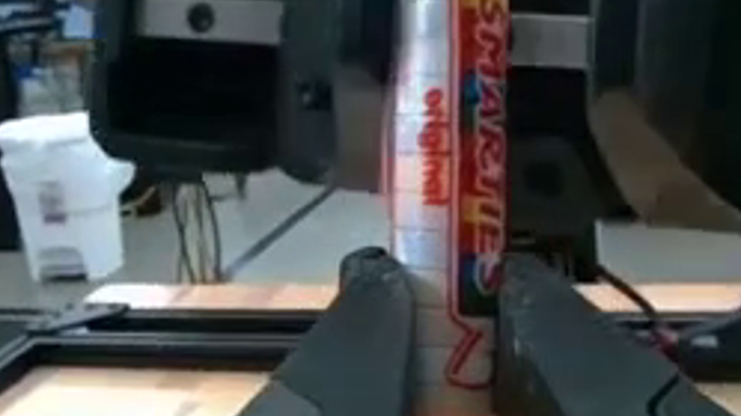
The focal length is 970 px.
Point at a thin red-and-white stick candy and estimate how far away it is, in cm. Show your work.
Pixel: (453, 60)
Endpoints: (391, 134), (504, 139)
Apparent size = √((504 − 391)² + (139 − 134)²) = 113 px
Real size ≈ 1.2 cm
Distance from the camera = focal length × real size / apparent size = 970 × 1.2 / 113 = 10.3 cm
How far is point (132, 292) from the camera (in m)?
0.84
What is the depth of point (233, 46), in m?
0.20
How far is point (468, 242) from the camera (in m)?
0.10
